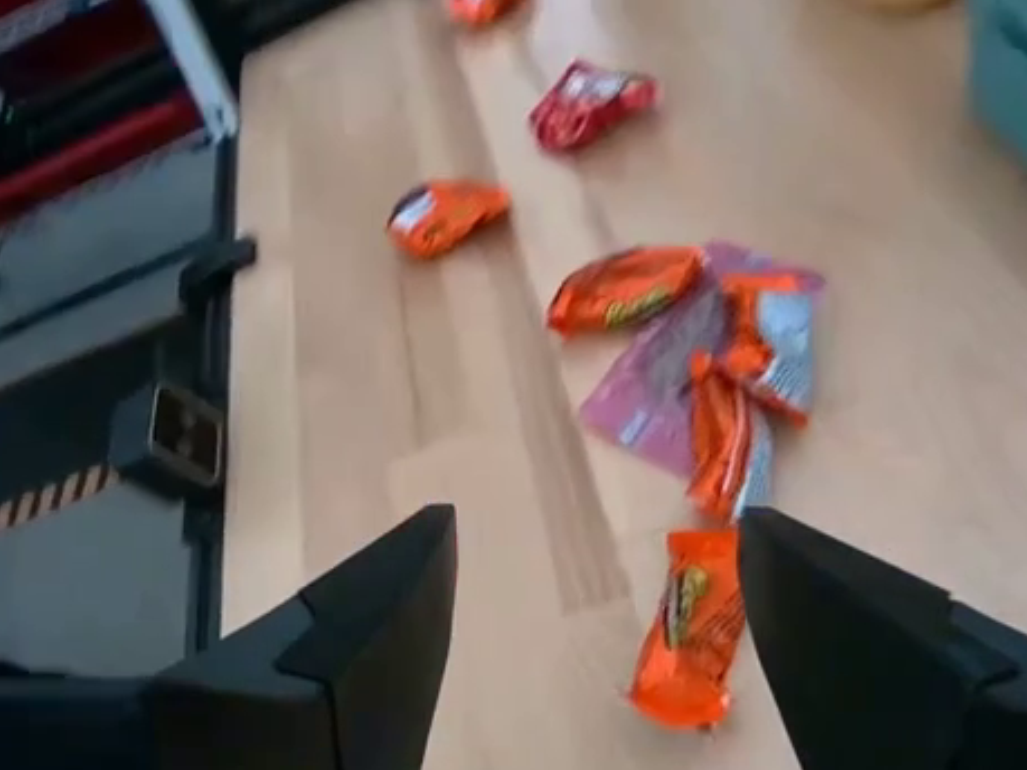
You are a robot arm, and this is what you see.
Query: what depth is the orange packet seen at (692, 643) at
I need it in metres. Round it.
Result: 0.24 metres
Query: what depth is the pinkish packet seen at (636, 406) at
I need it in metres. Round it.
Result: 0.31 metres
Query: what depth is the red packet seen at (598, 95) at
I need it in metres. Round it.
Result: 0.41 metres
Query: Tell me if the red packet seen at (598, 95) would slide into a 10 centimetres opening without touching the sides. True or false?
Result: True
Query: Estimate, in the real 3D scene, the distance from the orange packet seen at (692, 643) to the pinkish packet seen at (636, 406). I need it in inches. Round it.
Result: 4 inches
